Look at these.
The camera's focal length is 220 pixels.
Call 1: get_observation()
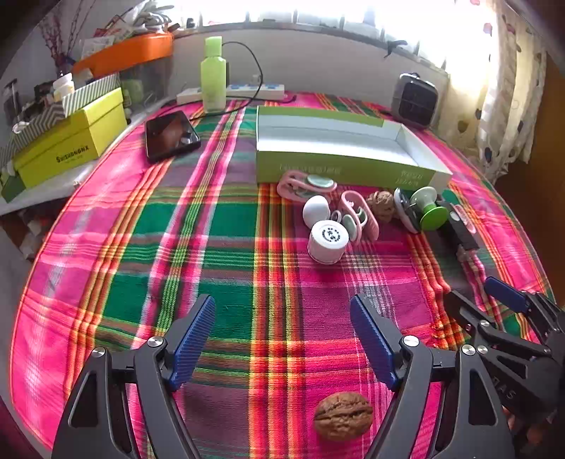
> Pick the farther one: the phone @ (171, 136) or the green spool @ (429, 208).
the phone
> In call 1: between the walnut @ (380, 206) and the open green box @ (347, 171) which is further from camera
the open green box
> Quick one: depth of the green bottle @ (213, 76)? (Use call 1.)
29.1 centimeters
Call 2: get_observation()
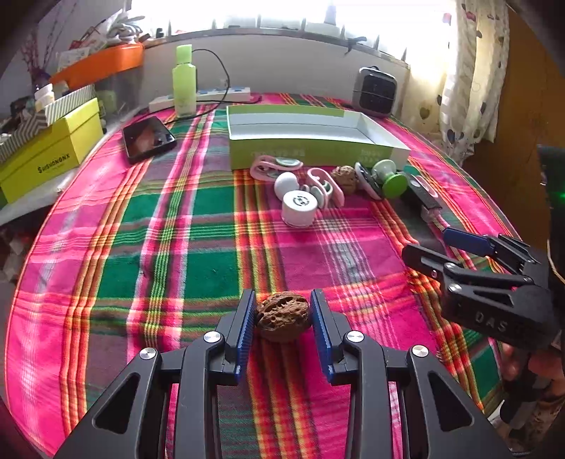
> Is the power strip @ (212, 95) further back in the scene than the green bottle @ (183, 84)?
yes
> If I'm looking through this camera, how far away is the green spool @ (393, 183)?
20.1 centimeters
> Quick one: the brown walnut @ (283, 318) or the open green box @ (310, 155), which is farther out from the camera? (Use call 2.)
the open green box
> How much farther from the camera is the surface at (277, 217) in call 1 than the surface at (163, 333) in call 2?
7.1 centimeters
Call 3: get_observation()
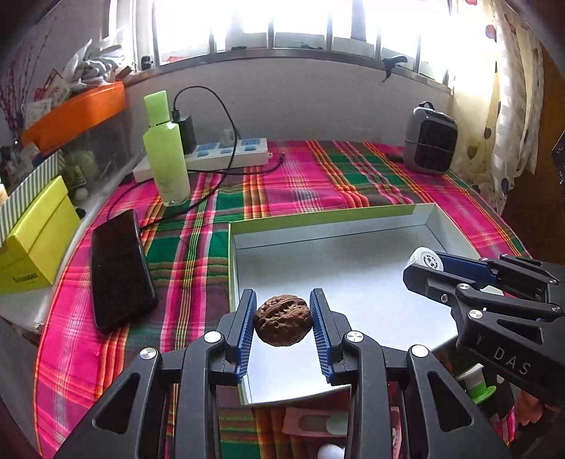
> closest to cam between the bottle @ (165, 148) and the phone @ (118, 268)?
the phone
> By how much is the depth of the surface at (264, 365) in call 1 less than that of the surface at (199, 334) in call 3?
4.3 centimeters
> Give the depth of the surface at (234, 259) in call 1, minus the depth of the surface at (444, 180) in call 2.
-13.0 centimeters
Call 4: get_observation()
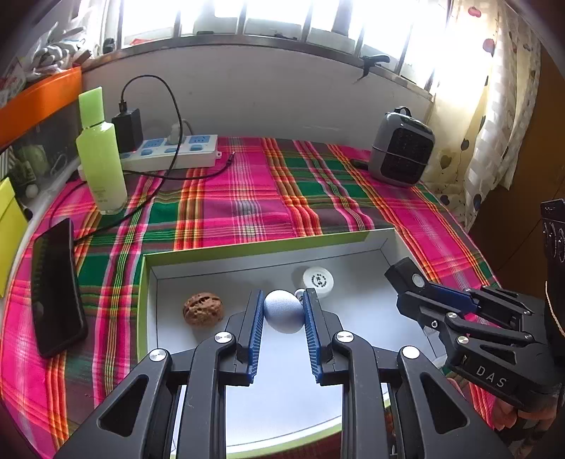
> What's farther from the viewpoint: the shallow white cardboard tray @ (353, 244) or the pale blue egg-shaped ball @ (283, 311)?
the shallow white cardboard tray
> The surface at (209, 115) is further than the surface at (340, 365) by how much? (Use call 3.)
37.4 centimeters
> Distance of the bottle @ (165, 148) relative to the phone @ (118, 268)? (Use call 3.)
14.9 centimeters
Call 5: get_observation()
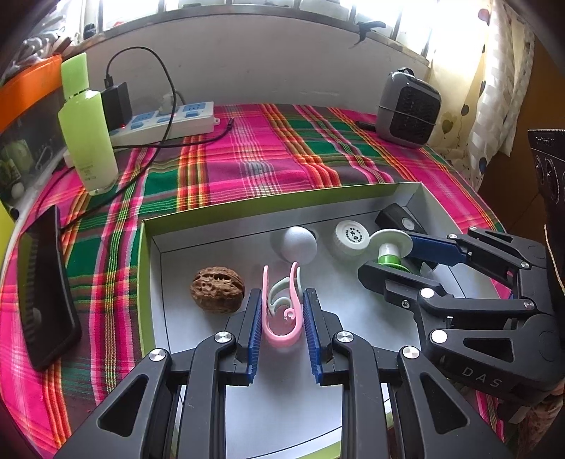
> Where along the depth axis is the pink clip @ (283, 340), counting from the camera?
9.9 centimeters
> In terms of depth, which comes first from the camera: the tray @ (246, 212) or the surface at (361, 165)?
the tray @ (246, 212)
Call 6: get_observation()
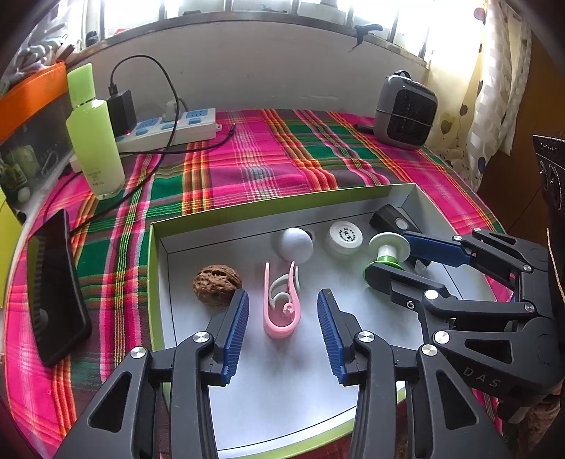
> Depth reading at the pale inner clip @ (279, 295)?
12.7 centimeters
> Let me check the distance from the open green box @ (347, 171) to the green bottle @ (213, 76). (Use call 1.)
30.4 centimeters
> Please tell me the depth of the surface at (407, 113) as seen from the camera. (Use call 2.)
64.9 centimeters
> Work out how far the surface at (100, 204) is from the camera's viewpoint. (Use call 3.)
29.2 centimeters
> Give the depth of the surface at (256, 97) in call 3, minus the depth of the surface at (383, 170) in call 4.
9.6 centimeters
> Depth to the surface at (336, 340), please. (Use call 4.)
7.6 centimeters
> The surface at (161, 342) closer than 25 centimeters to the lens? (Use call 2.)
yes
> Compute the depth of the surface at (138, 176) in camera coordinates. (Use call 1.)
20.9 centimeters
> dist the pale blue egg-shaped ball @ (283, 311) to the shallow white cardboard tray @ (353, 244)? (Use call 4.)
12.6 centimeters
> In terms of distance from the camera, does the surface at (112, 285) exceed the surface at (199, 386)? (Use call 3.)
yes
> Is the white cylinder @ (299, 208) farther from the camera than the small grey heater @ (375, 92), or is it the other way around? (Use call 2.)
the small grey heater
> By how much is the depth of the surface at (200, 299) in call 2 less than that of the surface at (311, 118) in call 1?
15.9 centimeters
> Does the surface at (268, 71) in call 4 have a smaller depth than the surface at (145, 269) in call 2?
no
